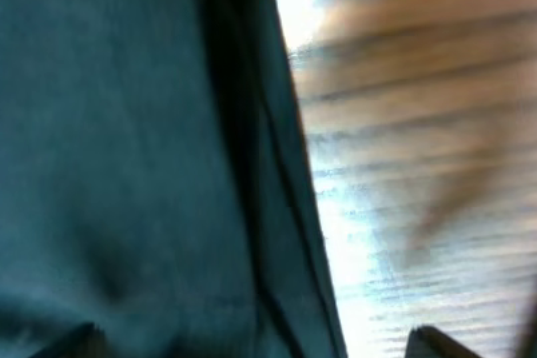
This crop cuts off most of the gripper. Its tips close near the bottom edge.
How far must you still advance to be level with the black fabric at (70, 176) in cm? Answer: 2.8
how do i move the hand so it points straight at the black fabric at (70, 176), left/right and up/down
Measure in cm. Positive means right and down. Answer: (-4.6, -2.9)
